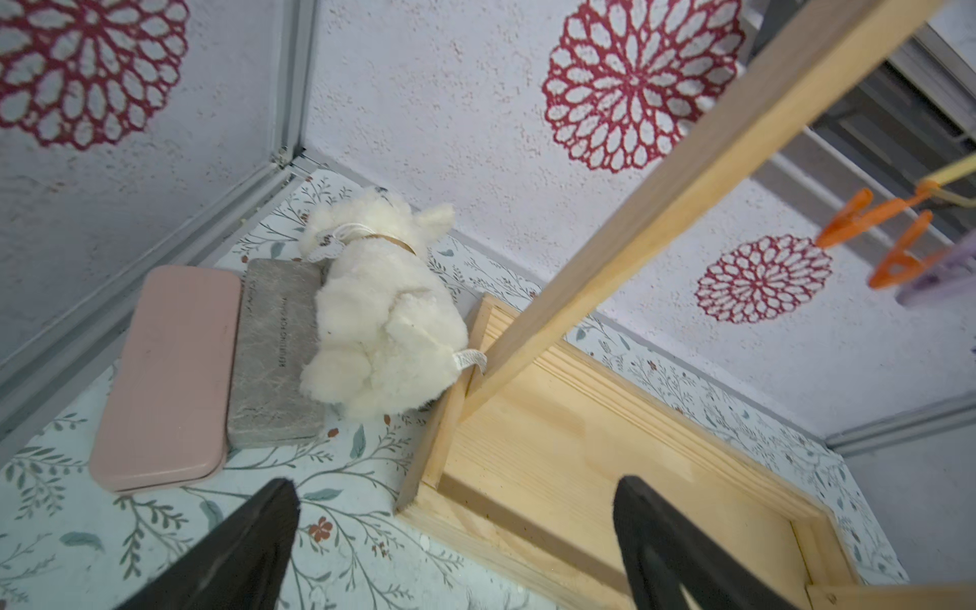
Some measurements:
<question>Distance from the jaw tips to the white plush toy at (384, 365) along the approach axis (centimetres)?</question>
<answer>15.7</answer>
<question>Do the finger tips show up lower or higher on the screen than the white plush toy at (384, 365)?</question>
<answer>lower</answer>
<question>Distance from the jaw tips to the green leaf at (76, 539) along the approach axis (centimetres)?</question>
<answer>5.9</answer>
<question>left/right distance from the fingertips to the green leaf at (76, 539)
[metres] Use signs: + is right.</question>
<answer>-0.232</answer>
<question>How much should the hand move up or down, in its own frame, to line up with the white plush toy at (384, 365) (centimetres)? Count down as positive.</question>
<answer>7.5</answer>
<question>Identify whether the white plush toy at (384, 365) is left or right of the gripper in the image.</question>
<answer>left</answer>
